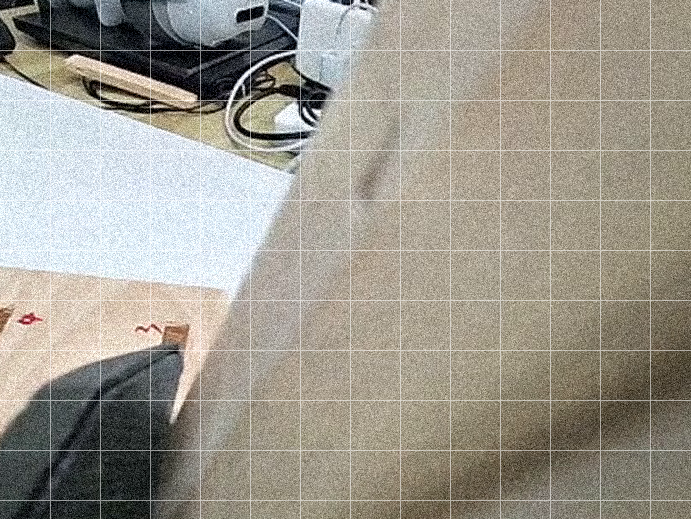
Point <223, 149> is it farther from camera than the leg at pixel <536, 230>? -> yes
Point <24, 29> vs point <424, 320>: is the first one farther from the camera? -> yes
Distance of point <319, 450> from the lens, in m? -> 0.055 m
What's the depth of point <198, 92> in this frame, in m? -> 0.537 m
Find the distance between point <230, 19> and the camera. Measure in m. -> 0.583 m
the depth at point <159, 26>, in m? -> 0.576 m
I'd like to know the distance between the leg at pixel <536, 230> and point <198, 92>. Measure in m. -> 0.544 m
